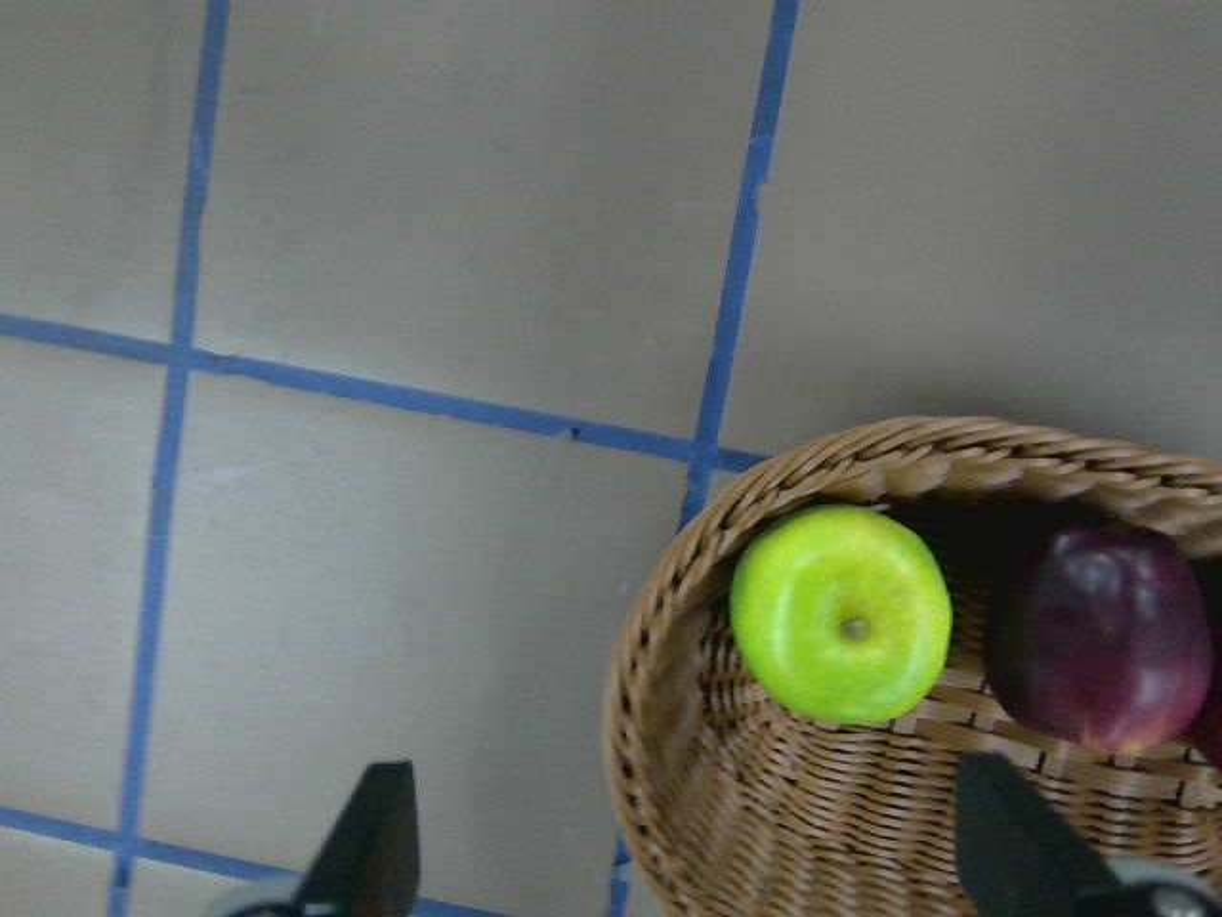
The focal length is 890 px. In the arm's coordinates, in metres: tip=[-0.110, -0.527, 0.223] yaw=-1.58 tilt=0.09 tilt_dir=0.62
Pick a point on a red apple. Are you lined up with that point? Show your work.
Red apple: at (1096, 635)
Spot straight below the gripper: (672, 597)
Offset right in the image ~ 0.149 m
Offset up in the image ~ -0.014 m
Image right, in the arm's axes = (cos(yaw), sin(yaw)) = (cos(-1.58), sin(-1.58)) = (-0.009, -1.000)
Image up, in the arm's axes = (-sin(yaw), cos(yaw)) = (1.000, -0.009)
Move = offset right * image right + offset up * image up = 0.149 * (-0.009, -1.000) + (-0.014) * (1.000, -0.009) = (-0.015, -0.149) m
New position = tip + move = (-0.110, -0.527) + (-0.015, -0.149) = (-0.125, -0.676) m
Distance to move = sqrt((-0.015)**2 + (-0.149)**2) = 0.150 m
Lined up (within 0.02 m)? 0.150 >= 0.02, so no
